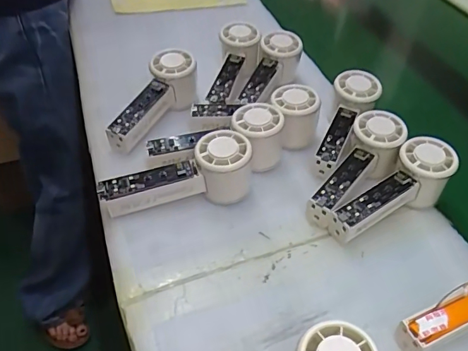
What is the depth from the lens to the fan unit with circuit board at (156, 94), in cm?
54.3
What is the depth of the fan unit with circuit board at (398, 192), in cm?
46.5
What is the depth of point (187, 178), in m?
0.42
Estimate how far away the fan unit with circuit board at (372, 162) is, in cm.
48.4
